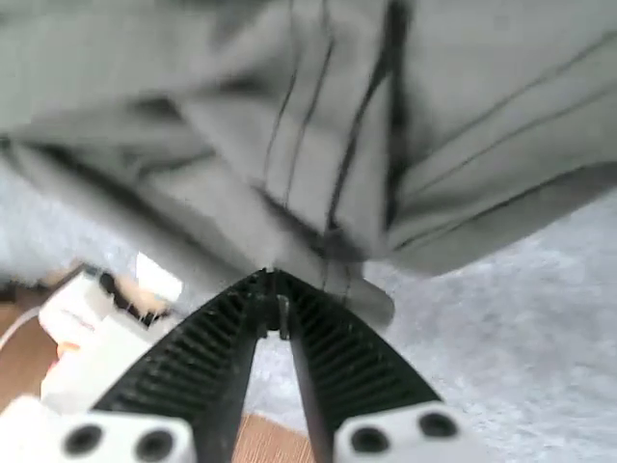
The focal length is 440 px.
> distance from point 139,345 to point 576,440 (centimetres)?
Roughly 21.8cm in a straight line.
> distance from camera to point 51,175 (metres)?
Close to 0.164m.
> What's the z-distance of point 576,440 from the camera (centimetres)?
Roughly 19.8cm from the viewpoint.
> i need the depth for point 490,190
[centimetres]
It's 11.9cm away.
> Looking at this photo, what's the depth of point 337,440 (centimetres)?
Maybe 7.4cm.
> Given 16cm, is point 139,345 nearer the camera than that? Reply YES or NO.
NO
